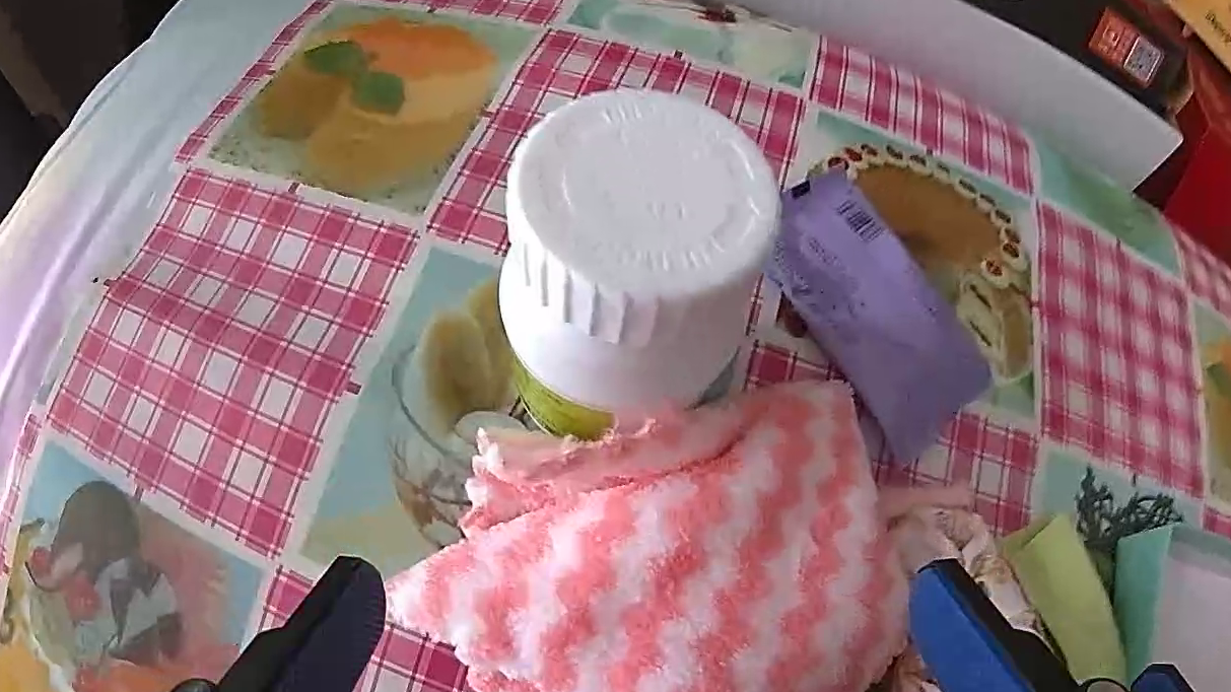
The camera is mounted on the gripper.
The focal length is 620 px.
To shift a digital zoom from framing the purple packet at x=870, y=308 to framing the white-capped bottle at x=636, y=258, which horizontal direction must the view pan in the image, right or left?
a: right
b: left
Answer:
b
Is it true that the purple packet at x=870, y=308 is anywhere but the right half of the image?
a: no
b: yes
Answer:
a
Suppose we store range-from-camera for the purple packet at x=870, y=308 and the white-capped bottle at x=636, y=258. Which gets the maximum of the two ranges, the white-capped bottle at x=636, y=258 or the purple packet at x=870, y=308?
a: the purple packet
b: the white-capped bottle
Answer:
a
